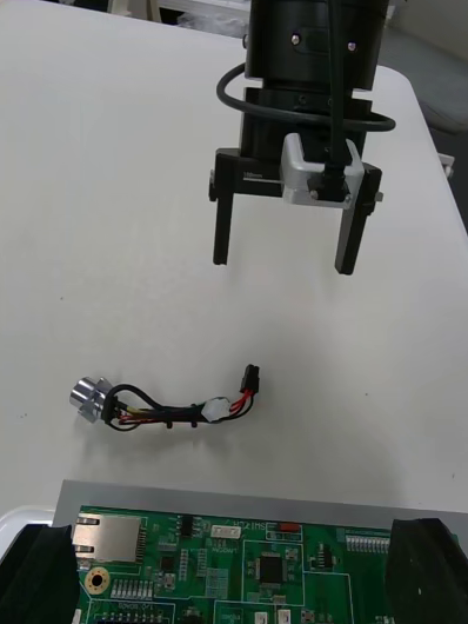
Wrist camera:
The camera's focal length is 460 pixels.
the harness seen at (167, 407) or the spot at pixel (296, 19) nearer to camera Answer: spot at pixel (296, 19)
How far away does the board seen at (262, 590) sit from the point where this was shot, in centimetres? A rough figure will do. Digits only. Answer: 18
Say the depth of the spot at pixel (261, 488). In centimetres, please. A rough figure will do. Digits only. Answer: 37
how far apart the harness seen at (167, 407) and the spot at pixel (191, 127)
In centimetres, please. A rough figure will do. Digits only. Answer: 42
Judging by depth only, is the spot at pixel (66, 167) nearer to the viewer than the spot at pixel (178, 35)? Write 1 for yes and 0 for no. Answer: 1
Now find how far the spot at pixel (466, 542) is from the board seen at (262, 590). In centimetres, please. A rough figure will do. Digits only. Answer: 10
